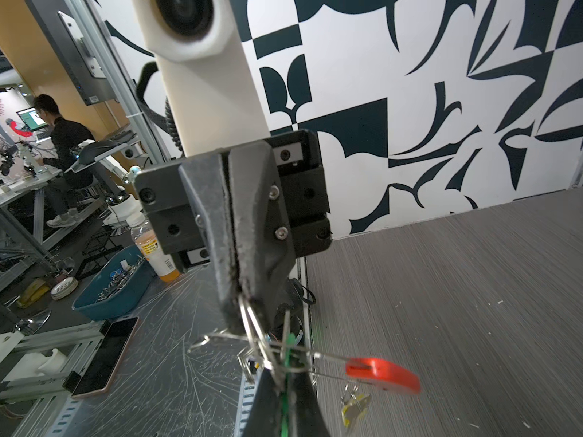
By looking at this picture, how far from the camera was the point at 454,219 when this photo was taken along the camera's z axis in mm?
620

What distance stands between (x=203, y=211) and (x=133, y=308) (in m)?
0.702

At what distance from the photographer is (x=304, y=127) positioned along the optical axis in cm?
58.5

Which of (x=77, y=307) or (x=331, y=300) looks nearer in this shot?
(x=331, y=300)

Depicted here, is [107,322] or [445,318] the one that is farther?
[107,322]

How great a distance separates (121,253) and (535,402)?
985mm

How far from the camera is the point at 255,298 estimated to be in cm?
6.7

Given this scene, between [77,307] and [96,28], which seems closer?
[96,28]

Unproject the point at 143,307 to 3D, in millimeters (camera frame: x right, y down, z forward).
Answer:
(-390, 220, 628)

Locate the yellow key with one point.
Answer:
[355, 406]

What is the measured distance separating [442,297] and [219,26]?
1.727 ft

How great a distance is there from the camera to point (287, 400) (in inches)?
2.81

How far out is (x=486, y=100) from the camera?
56.6 centimetres

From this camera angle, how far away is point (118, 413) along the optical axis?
0.428 meters

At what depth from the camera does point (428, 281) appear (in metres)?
0.500

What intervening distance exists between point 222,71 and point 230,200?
62 mm

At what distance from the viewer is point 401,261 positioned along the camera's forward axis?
555 millimetres

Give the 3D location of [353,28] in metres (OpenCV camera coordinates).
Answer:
(0.120, -0.351, 0.490)

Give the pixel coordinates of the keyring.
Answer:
[251,328]
